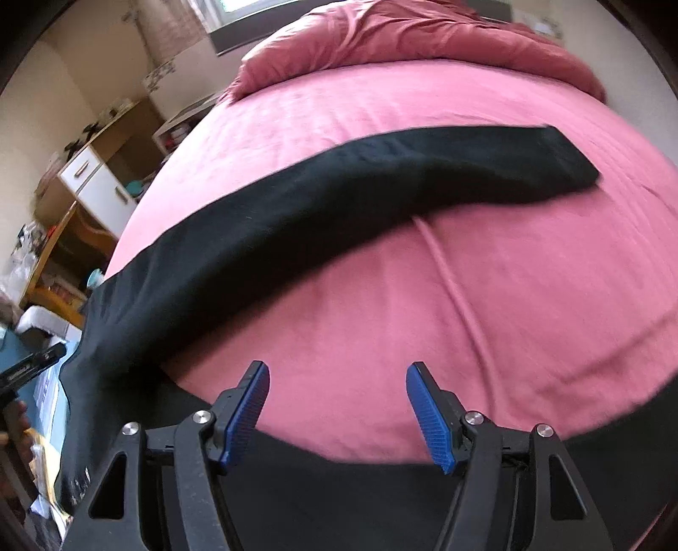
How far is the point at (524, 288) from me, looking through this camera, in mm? ~161 millimeters
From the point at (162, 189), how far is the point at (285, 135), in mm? ~304 millimeters
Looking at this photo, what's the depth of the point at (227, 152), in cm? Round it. ~42 centimeters
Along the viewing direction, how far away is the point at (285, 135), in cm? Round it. ~38 centimeters
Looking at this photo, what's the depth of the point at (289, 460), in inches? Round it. ~6 inches
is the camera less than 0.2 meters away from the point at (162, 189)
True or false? false
